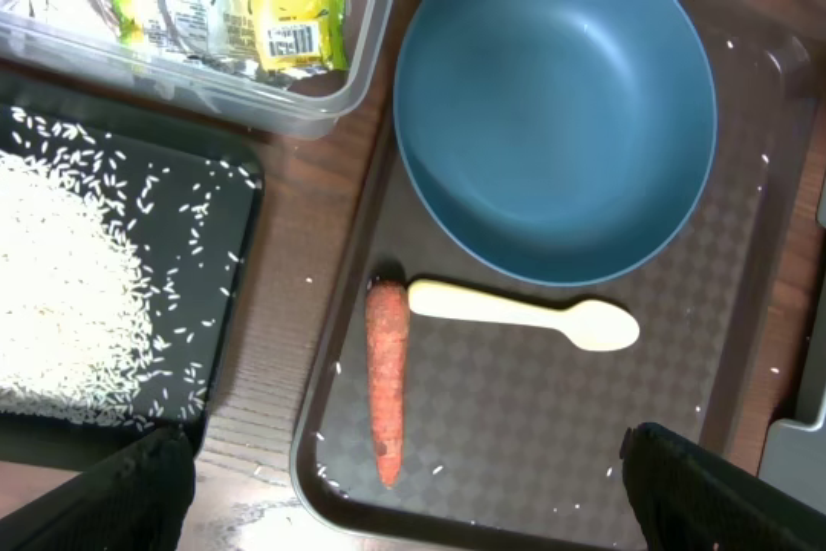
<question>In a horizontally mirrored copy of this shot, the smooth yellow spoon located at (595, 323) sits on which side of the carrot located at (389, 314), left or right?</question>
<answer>left</answer>
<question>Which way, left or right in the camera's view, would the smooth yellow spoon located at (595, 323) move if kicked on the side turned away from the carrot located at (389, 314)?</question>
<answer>left</answer>
